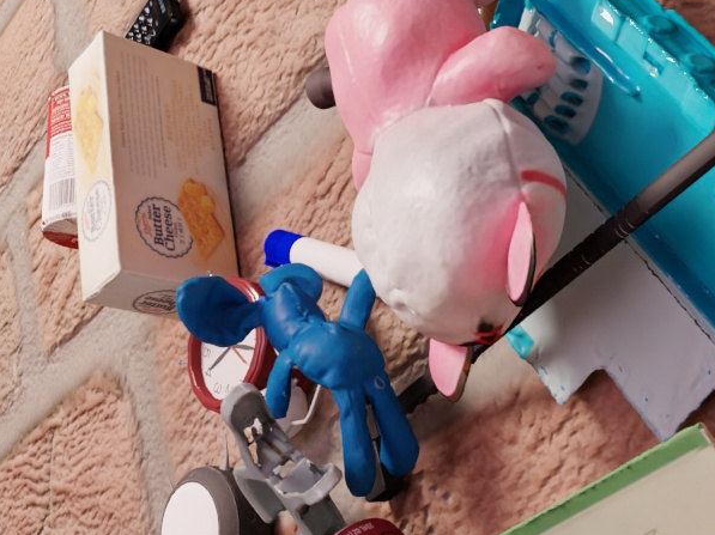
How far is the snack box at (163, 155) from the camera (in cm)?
82.3
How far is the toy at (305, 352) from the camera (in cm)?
62.0
